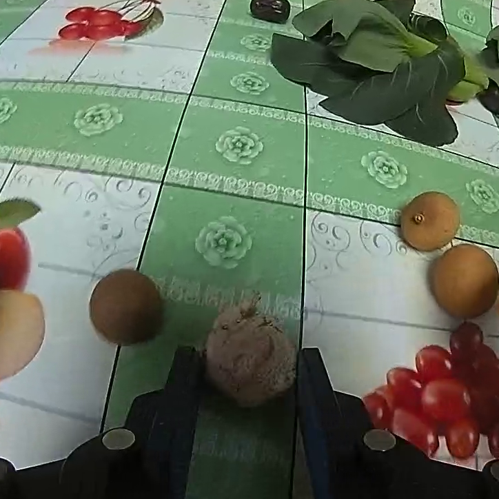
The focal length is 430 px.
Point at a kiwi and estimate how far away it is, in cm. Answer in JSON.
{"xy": [126, 303], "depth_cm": 11.9}
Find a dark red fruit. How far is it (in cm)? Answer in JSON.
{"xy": [432, 359], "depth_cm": 14.1}
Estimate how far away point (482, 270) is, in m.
0.137
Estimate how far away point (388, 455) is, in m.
0.073
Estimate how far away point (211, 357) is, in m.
0.115
